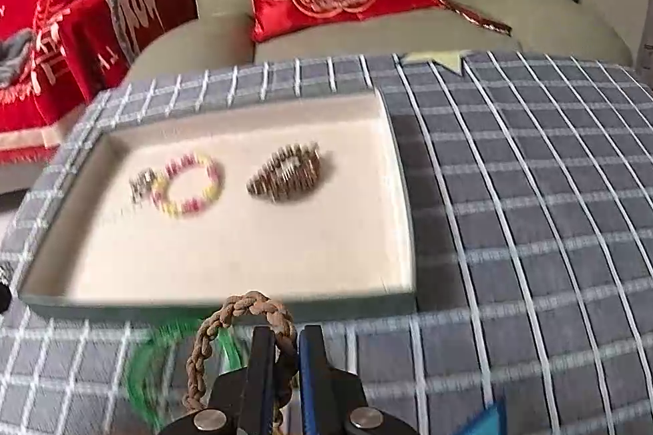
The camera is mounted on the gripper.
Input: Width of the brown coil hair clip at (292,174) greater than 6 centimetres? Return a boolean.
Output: False
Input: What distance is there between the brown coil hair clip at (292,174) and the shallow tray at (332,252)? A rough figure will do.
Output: 8 centimetres.
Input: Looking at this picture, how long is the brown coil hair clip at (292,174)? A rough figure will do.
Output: 6 centimetres.
